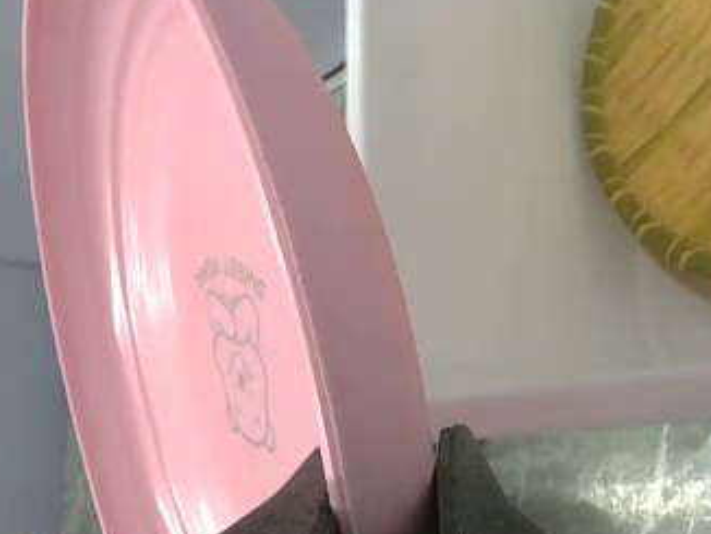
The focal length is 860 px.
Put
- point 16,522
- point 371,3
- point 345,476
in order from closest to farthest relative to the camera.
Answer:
point 345,476
point 371,3
point 16,522

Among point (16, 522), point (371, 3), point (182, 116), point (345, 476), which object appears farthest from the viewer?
point (16, 522)

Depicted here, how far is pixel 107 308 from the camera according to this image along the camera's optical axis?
0.837 feet

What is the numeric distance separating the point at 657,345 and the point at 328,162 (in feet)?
0.93

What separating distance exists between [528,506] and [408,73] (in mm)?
229

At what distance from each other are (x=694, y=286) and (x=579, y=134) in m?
0.08

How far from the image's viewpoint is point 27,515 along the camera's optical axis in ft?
2.98

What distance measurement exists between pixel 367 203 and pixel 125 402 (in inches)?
6.60

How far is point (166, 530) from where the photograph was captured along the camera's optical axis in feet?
0.82

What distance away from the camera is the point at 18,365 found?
3.116 ft

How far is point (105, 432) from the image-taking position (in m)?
0.26

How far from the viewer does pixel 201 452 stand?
0.23m

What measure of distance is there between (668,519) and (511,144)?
17.8 cm

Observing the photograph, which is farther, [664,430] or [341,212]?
[664,430]

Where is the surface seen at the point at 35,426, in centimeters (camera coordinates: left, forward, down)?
(34.2, 94.2, 17.2)

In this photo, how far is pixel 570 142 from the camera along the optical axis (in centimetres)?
36.1

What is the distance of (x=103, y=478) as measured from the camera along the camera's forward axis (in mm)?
256

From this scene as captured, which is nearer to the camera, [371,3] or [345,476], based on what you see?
[345,476]

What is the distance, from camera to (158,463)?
0.828ft

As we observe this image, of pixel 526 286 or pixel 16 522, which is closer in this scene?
pixel 526 286

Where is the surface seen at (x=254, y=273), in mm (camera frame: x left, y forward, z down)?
(21, 183, 2)

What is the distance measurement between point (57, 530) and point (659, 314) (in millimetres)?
761

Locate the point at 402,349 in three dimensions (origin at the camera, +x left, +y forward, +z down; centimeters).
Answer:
(-0.6, 10.9, 1.1)
